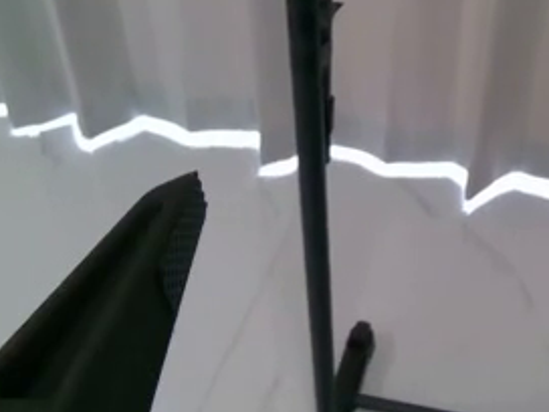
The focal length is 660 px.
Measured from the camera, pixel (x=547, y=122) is 115.5 centimeters away.
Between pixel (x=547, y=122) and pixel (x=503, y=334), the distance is 43.1 centimeters.
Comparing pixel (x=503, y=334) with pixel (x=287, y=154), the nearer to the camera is pixel (x=503, y=334).
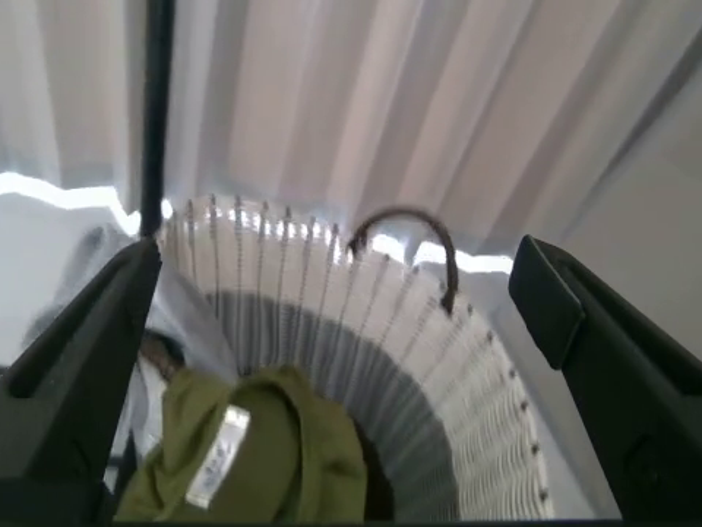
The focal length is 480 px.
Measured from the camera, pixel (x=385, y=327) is 62.1 centimeters away.
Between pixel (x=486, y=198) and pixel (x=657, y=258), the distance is 46.1 centimeters.
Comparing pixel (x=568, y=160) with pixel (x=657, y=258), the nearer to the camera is pixel (x=657, y=258).
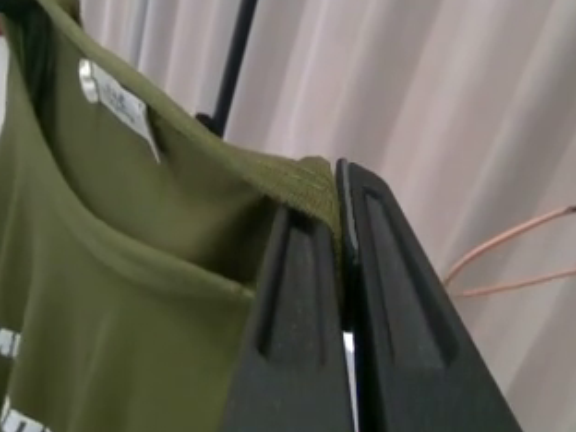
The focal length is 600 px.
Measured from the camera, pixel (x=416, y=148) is 135.0 centimeters away.
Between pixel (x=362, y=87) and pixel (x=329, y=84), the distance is 10.9 centimeters.
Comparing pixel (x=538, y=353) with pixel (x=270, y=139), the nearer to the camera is pixel (x=538, y=353).
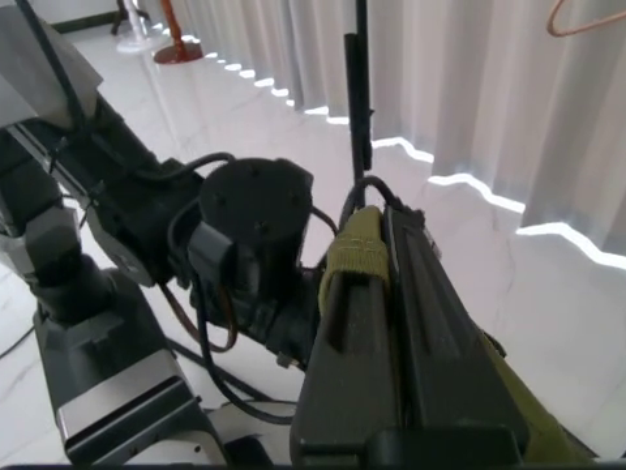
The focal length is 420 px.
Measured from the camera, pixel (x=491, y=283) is 120.5 centimeters away.
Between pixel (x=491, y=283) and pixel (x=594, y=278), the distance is 29.8 centimeters.
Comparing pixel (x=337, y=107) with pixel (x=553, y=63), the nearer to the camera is pixel (x=553, y=63).
